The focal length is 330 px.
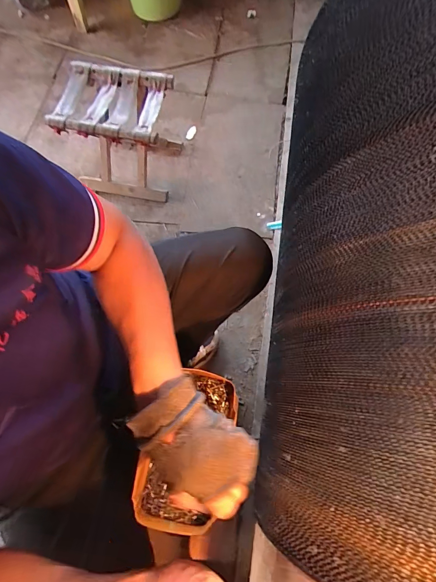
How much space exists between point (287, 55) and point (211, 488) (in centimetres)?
163.0

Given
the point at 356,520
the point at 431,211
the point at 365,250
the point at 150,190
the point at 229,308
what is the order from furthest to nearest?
the point at 150,190 > the point at 229,308 > the point at 365,250 > the point at 431,211 > the point at 356,520

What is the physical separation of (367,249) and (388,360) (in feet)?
0.424

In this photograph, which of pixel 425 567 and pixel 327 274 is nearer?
pixel 425 567

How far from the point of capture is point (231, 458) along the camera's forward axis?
0.333 m

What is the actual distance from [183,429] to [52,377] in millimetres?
141

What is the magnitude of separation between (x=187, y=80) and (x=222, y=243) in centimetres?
88.6

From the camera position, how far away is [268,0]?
49.55 inches

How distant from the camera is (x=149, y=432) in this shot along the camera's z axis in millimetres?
334

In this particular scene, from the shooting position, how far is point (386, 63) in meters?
0.461

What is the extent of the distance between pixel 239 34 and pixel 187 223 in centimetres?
99.7

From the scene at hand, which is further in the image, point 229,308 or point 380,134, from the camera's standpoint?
point 229,308

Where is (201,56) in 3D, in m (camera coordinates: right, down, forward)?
(-0.066, -0.925, 1.294)

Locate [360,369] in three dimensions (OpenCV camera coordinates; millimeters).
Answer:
(147, 81, 338)

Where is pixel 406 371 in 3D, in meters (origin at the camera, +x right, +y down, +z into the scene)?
(0.175, 0.074, 0.304)

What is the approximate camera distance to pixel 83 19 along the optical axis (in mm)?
1285

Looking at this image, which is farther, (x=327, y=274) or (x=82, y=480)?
(x=82, y=480)

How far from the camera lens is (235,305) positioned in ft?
2.047

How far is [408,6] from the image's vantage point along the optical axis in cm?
47.1

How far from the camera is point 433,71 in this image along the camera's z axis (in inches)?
15.33

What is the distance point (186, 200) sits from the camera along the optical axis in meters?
1.092

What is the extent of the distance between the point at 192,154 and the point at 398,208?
0.929 meters

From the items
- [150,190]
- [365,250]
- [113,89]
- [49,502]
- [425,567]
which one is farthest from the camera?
[150,190]
